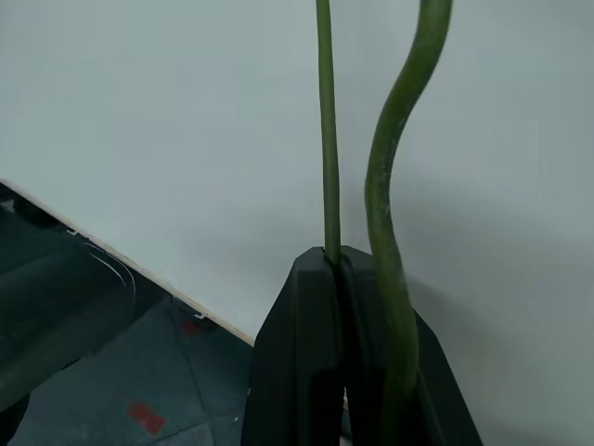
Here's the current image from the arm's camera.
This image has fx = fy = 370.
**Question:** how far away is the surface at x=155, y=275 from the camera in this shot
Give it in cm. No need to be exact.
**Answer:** 13

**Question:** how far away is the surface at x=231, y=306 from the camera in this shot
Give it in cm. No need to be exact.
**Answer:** 12

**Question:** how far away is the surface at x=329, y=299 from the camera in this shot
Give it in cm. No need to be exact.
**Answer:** 7

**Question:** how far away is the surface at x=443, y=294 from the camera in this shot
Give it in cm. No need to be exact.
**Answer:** 10

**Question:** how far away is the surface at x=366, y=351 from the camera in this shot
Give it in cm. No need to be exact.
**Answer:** 6

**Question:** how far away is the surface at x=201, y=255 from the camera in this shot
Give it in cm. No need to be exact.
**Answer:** 13

